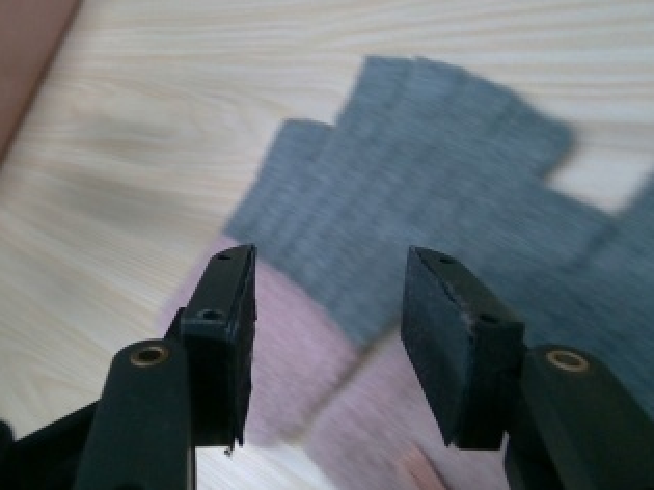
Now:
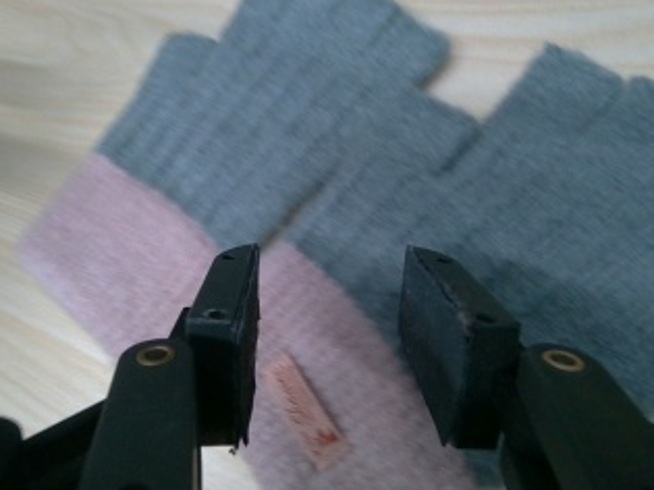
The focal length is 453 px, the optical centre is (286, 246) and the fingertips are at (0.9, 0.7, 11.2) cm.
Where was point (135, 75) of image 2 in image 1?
[255, 158]
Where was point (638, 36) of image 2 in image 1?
out of view
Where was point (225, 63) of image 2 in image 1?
[342, 149]
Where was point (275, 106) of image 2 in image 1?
[393, 195]
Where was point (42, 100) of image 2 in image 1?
[170, 178]
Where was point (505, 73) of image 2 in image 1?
[638, 162]
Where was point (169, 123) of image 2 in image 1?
[290, 207]
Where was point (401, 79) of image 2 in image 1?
[523, 170]
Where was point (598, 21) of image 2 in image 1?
out of view
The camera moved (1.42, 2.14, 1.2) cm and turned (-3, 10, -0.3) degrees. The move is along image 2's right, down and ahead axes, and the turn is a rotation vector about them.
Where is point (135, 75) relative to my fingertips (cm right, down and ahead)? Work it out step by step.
In image 1: (255, 158)
Lens distortion: small
With the camera's turn undone = (255, 158) rotated by (3, -10, 0.3) degrees = (173, 130)
Disparity in y = 130 − 75 = 55 px
Pixels from centre = 130 − 246 = -116 px
Depth = (focal length × move down − pixels from centre × move ahead) ÷ disparity = (453 × 2.14 − (-116) × 1.2) ÷ 55 = (969.42 − (-139.2)) ÷ 55 = 1108.62 ÷ 55 = 20.2 cm
Right of the camera = (x − centre x) × depth ÷ focal length = (135 − 286) × 20.2 ÷ 453 = -6.7 cm
Down from the camera = (y − centre y) × depth ÷ focal length = (75 − 246) × 20.2 ÷ 453 = -7.6 cm
From the fingertips = (right, down, depth) − fingertips = (-6.7, -7.6, 20.2) − (0.9, 0.7, 11.2) = (-7.6, -8.3, 9.0) cm
Between the fingers? no
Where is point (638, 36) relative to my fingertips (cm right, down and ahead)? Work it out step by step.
In image 1: out of view, so can't triangulate
Depth ≈ 13.0 cm
Right of the camera = (x − centre x) × depth ÷ focal length = (638 − 286) × 13.0 ÷ 453 = 10.1 cm
Down from the camera = (y − centre y) × depth ÷ focal length = (36 − 246) × 13.0 ÷ 453 = -6.0 cm
From the fingertips = (right, down, depth) − fingertips = (10.1, -6.0, 13.0) − (0.9, 0.7, 11.2) = (9.2, -6.7, 1.8) cm
Between the fingers? no
